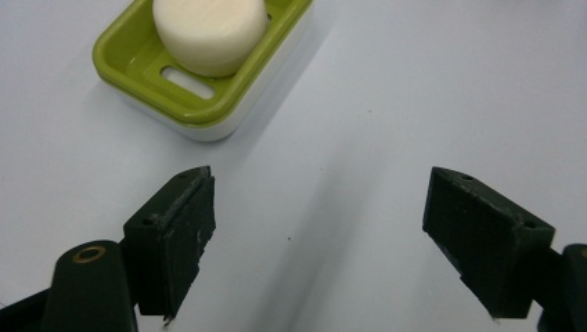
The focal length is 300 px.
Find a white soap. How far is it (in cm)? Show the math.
Position in the image: (209, 31)
Edge pixels: (161, 38), (260, 38)
Apparent size = 260 - 161 = 99 px
Physical size ≈ 5.7 cm
Depth = focal length * physical size / apparent size = 300 * 5.7 / 99 = 17.3 cm
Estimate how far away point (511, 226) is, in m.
0.067
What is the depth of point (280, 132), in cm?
19.6
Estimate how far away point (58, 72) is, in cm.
21.3
